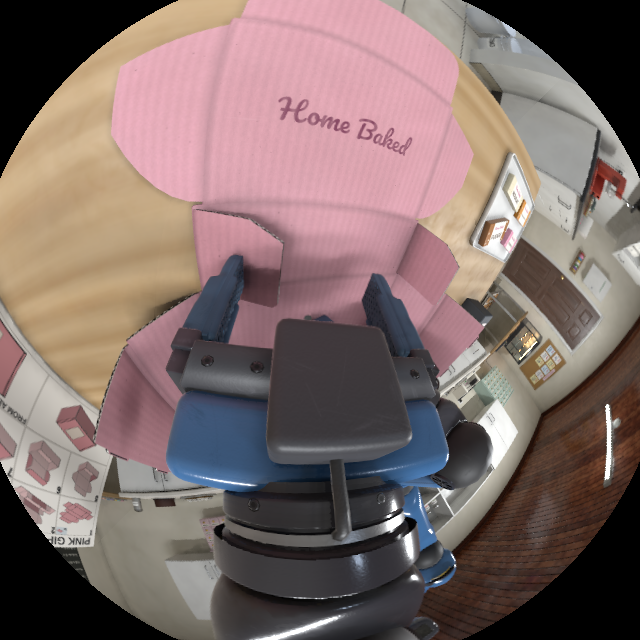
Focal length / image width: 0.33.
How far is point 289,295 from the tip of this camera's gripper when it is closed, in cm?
6.5

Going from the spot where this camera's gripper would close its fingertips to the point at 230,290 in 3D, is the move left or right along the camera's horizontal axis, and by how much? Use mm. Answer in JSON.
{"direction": "left", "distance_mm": 40}

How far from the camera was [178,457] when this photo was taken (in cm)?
3.9

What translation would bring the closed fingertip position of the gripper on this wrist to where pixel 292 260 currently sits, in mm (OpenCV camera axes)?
(-15, -23, 32)

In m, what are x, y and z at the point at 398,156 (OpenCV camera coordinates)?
(0.072, -0.149, 0.143)

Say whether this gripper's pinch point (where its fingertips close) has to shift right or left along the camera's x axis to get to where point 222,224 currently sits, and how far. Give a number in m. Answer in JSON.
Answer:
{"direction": "left", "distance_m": 0.056}

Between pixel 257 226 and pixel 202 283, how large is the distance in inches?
3.08

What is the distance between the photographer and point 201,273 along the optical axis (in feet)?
0.504

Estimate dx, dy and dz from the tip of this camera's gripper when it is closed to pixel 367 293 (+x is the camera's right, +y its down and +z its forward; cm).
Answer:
(4.7, 1.0, 0.5)

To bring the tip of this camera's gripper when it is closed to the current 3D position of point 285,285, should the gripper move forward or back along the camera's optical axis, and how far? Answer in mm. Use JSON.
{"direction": "forward", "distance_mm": 50}

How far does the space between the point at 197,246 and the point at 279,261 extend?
0.226 ft

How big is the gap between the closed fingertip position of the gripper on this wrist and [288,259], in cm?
4.2

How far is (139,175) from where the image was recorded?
79mm

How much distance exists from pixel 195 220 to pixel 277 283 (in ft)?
0.260

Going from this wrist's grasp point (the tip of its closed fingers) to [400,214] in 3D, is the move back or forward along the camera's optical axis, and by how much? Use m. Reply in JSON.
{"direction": "forward", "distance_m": 0.040}

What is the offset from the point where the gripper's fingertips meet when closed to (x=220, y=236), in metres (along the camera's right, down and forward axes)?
(-0.060, -0.028, -0.026)

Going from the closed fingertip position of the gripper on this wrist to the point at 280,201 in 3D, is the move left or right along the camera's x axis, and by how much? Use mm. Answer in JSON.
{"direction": "left", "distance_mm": 20}

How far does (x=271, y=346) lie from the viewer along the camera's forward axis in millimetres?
264

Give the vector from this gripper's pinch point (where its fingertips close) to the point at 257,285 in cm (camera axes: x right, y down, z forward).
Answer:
(-3.7, 0.5, -0.1)

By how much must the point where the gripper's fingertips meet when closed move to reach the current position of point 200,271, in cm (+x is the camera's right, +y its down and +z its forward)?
(-8.9, -0.9, -0.2)
